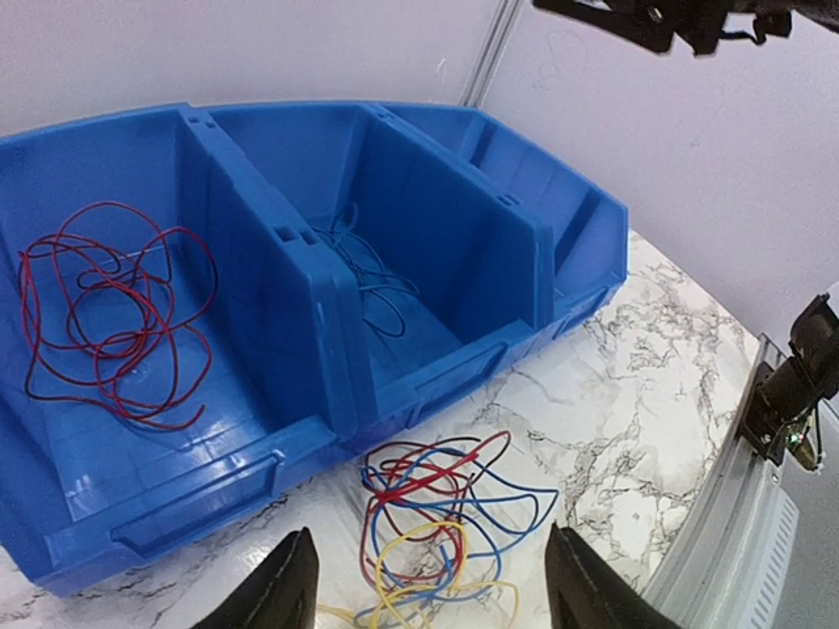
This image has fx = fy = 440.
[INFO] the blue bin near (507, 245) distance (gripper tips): 0.215 m
